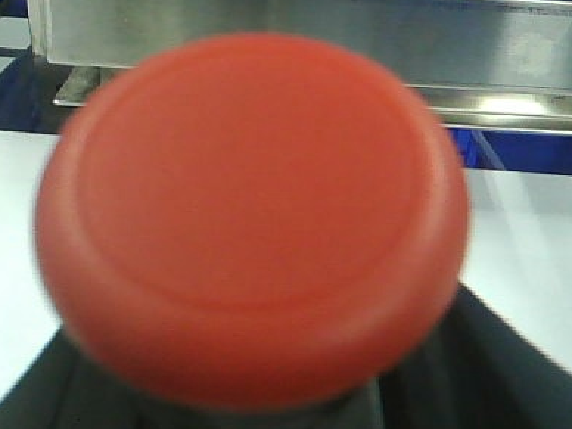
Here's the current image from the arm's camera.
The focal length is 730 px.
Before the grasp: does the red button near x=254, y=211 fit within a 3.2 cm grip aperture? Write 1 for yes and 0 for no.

0

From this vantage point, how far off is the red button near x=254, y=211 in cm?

approximately 7.3 cm

